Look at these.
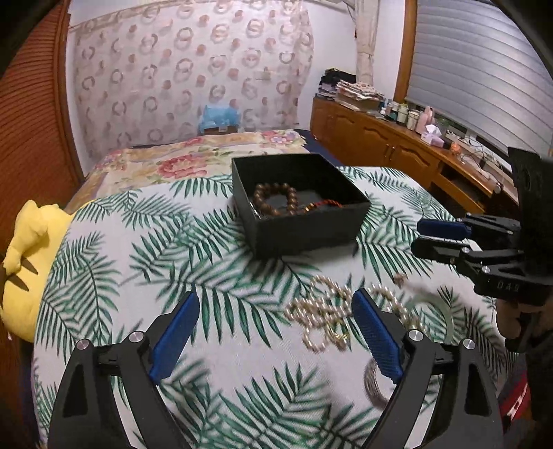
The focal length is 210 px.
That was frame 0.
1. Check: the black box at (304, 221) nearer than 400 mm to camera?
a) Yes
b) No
a
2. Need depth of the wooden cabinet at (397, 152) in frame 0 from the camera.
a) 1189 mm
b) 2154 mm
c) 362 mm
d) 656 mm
a
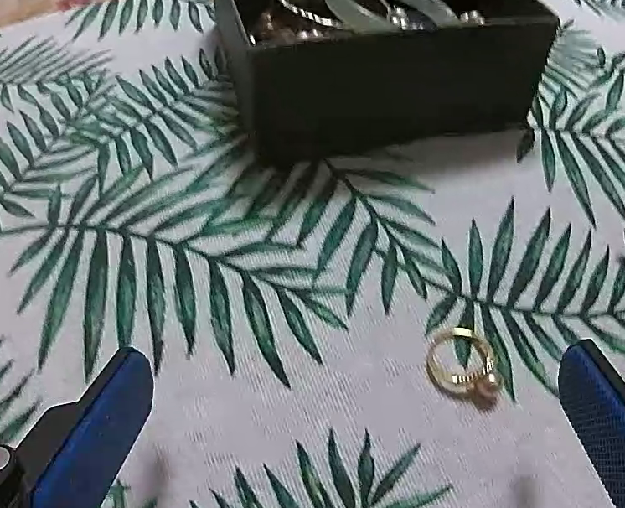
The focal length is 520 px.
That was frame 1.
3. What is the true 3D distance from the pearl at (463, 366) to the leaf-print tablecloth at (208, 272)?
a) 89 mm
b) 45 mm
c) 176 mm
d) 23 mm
a
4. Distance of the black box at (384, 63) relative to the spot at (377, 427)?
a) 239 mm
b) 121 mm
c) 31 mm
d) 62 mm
b
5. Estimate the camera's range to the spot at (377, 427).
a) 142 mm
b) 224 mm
a
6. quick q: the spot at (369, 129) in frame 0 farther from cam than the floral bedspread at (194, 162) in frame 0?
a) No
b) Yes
b
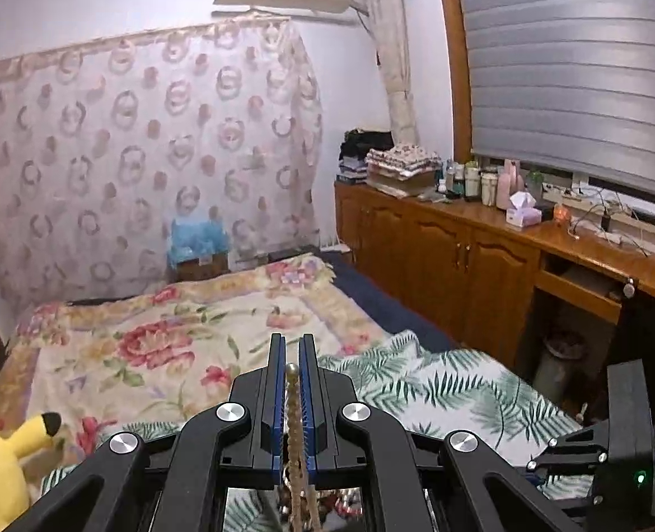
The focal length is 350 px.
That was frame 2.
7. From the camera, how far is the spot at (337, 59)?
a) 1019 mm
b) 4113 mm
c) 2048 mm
c
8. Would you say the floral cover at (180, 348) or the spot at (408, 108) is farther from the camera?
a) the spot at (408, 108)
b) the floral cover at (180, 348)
a
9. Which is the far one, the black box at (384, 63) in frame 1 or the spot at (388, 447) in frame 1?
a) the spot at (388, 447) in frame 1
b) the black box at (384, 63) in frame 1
b
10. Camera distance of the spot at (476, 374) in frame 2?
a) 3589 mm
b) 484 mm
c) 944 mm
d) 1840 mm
b
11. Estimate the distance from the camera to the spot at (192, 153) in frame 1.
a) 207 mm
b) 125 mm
a
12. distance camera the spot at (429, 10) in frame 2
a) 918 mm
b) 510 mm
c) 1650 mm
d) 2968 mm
c
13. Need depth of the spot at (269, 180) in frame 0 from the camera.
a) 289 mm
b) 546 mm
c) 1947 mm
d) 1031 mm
a
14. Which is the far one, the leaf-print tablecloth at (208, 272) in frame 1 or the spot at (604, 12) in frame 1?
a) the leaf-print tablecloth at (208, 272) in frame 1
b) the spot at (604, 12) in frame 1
b
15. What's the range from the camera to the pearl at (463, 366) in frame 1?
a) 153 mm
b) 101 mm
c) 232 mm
a
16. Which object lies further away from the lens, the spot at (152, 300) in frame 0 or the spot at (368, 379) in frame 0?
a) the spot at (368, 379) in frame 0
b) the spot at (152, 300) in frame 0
b
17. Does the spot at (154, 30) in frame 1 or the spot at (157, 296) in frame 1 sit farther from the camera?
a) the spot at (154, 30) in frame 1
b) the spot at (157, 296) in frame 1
a
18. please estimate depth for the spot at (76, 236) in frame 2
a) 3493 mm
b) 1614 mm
b
